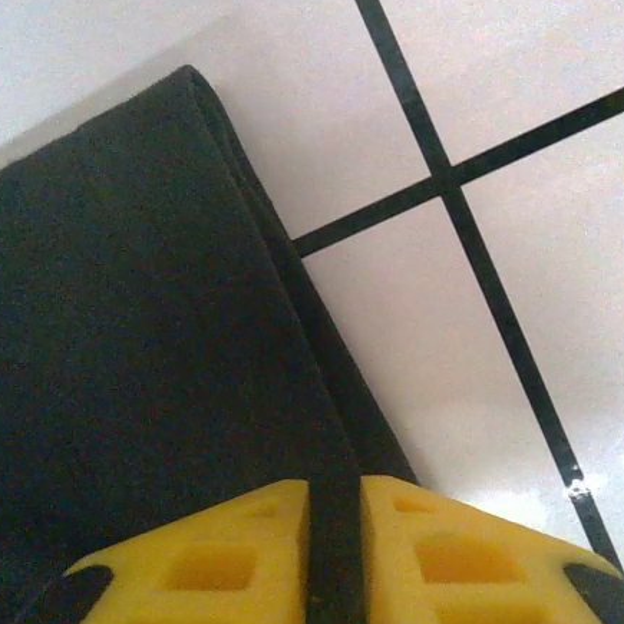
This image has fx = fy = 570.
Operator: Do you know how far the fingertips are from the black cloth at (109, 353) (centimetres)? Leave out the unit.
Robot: 5.0
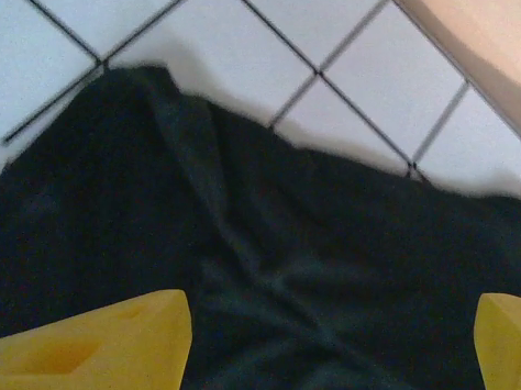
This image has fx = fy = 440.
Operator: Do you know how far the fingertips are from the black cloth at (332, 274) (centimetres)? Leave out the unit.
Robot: 19.2
